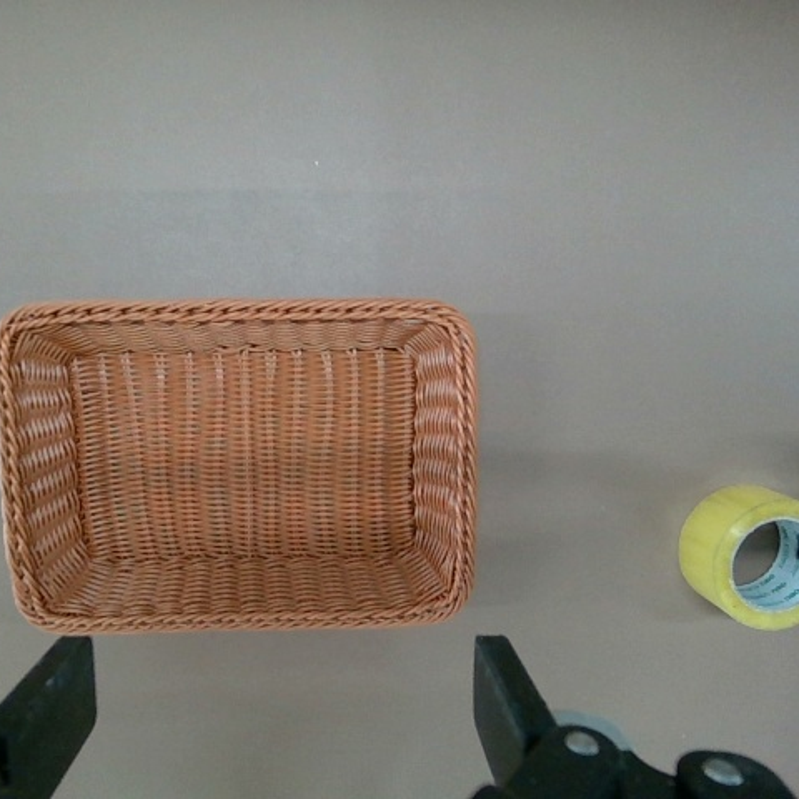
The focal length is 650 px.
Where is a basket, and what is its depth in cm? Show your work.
Location: (235, 312)
Endpoints: (233, 301), (238, 625)
Apparent size = √((238 - 233)² + (625 - 301)²) = 324 px
Physical size ≈ 23.0 cm
Distance from the camera = focal length · physical size / apparent size = 650 · 23.0 / 324 = 46.1 cm
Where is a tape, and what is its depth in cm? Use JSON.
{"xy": [758, 558], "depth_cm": 56.0}
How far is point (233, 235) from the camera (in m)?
0.500
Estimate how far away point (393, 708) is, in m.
0.547
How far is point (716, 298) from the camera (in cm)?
52.8
